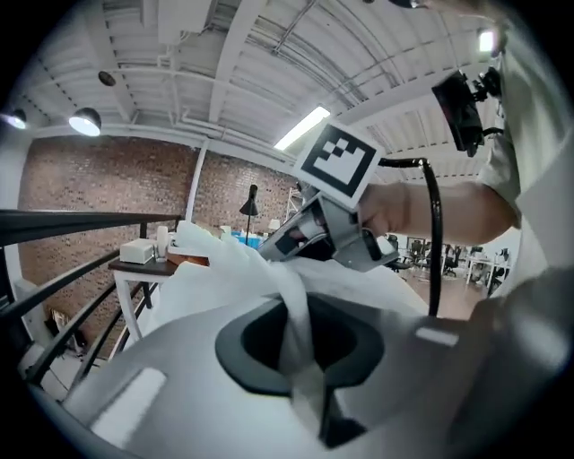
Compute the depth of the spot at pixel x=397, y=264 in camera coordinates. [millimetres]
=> That's 2629 mm.
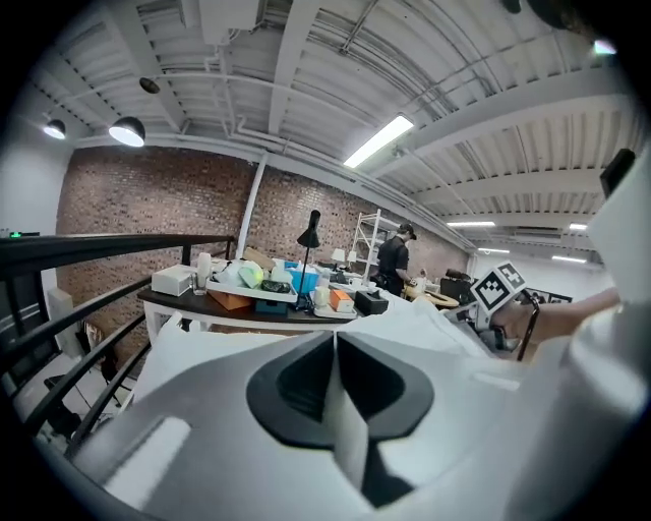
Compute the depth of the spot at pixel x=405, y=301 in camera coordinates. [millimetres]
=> That's 1318 mm.
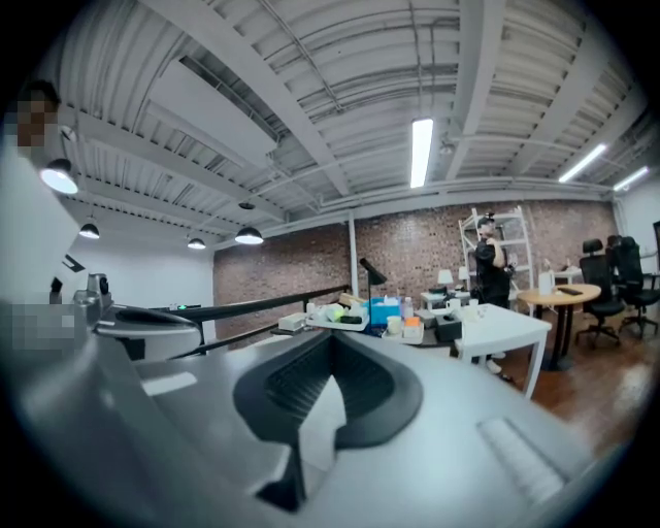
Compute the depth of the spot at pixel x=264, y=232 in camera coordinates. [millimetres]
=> That's 4118 mm.
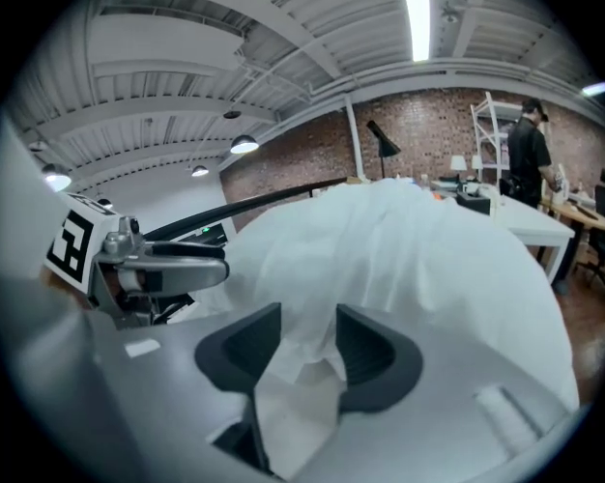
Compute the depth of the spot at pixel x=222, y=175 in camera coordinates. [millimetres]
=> That's 5255 mm.
